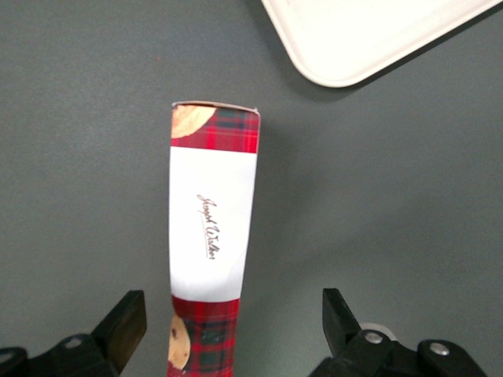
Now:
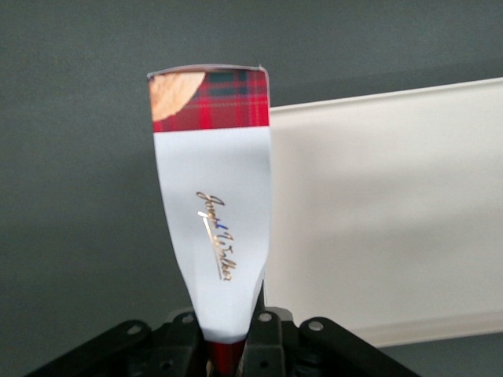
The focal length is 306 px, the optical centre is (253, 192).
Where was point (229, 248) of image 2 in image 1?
moved
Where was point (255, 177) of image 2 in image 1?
moved
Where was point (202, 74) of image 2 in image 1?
moved
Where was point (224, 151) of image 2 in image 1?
moved
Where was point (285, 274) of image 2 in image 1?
out of view
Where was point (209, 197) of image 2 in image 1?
moved
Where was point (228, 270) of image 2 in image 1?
moved
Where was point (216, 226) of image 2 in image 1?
moved
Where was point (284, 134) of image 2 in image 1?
out of view
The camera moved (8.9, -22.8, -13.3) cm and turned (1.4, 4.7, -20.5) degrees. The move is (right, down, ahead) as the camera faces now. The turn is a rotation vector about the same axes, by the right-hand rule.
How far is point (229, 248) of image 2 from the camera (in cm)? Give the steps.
Same point in image 1: it moved, so can't triangulate
Depth by eye ≈ 10.3 cm
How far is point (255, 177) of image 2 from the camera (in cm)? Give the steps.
Same point in image 1: it moved, so can't triangulate
Depth by eye ≈ 9.9 cm
